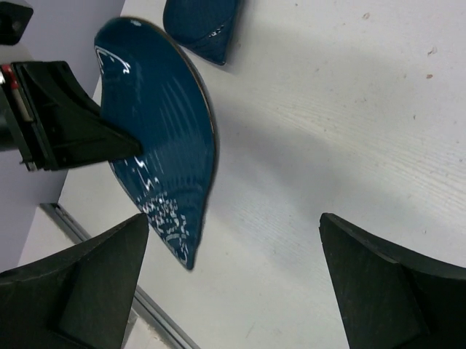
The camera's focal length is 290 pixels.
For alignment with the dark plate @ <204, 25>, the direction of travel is left.
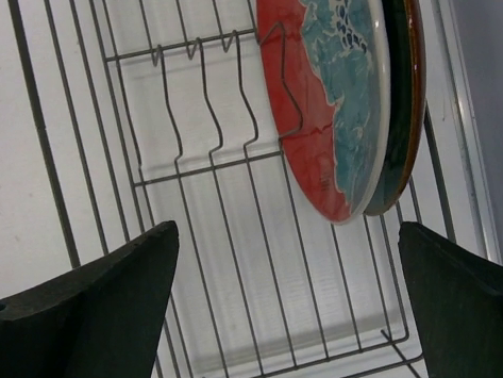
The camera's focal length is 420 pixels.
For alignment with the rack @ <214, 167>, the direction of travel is left.
